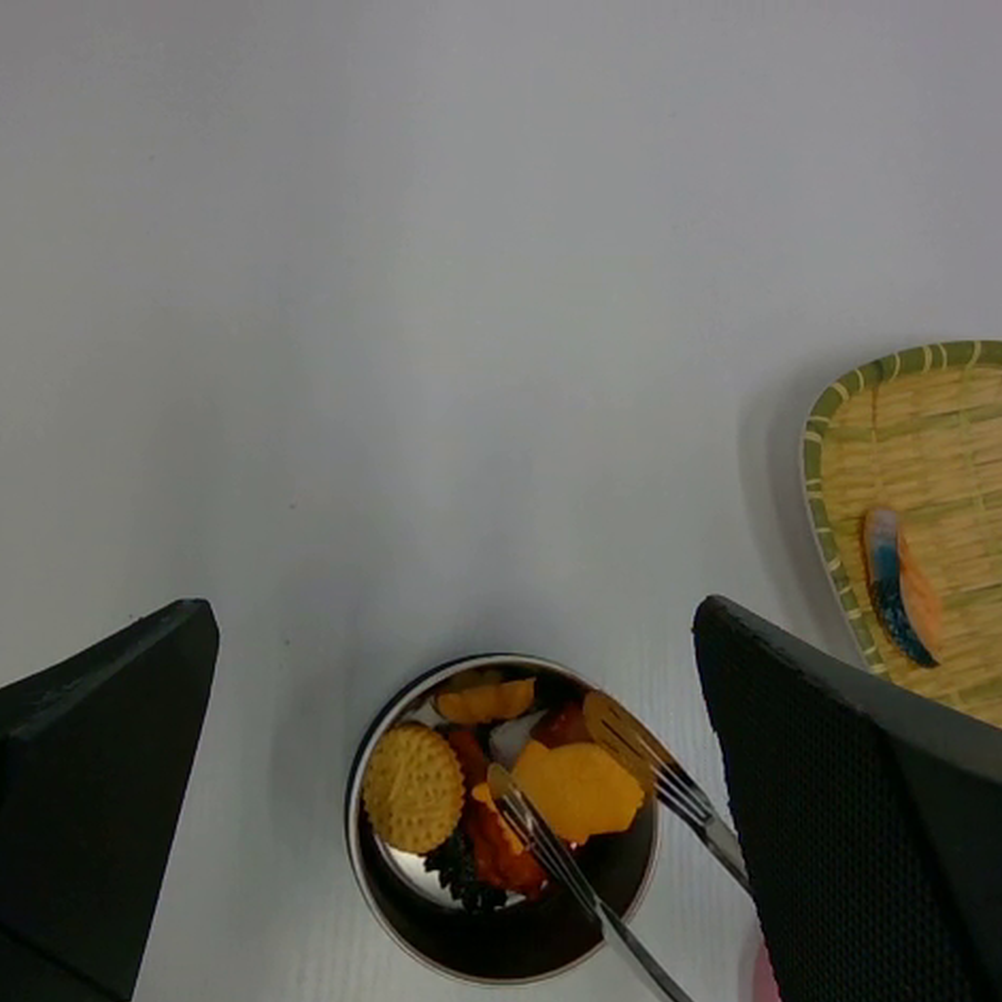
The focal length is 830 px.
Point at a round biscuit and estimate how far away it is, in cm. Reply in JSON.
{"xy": [413, 788], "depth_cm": 31.8}
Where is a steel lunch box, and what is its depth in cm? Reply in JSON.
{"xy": [501, 958], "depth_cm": 31.1}
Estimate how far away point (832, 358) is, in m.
0.43
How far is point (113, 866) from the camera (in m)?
0.11
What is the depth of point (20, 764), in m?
0.09
